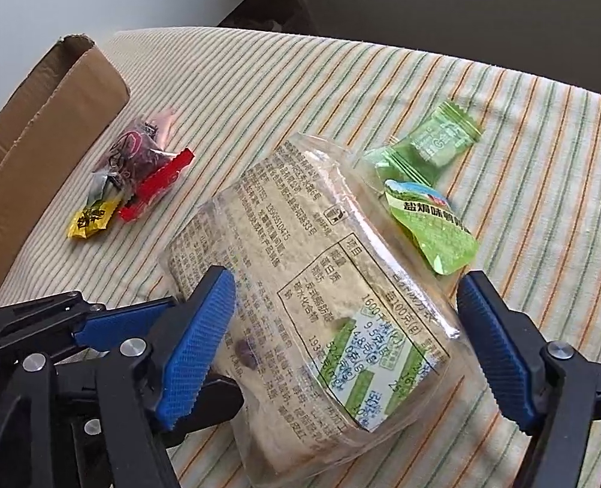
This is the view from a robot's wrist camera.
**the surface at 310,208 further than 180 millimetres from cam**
No

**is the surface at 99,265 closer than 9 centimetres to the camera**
No

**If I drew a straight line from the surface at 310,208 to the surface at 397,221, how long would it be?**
2.9 centimetres

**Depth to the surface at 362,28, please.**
65.0 centimetres

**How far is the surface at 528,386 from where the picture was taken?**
6.4 centimetres

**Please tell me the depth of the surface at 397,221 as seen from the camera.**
11.7 centimetres

